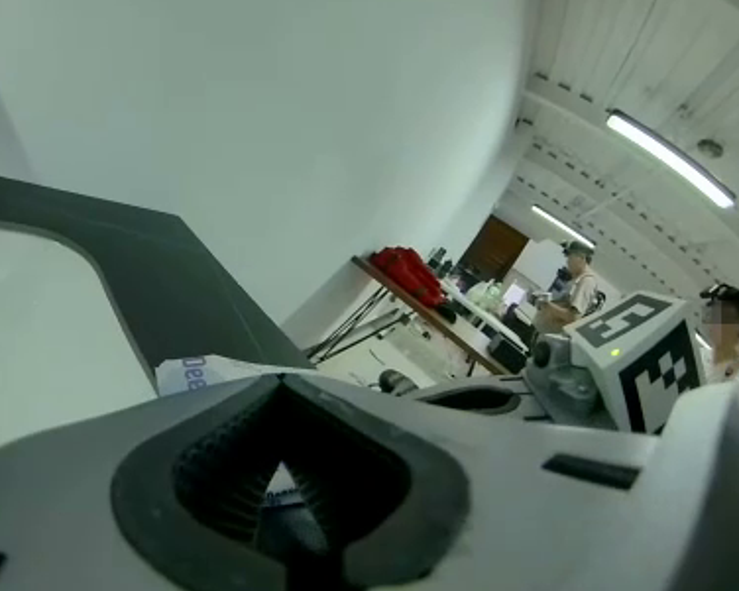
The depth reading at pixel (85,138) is 0.203 m.
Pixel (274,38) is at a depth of 0.323 m.
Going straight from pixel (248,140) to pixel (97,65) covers 0.276 m.
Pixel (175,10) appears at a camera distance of 0.187 m.
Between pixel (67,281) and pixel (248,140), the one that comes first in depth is pixel (67,281).
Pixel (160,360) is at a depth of 0.191 m.
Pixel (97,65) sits 0.161 m from the camera.
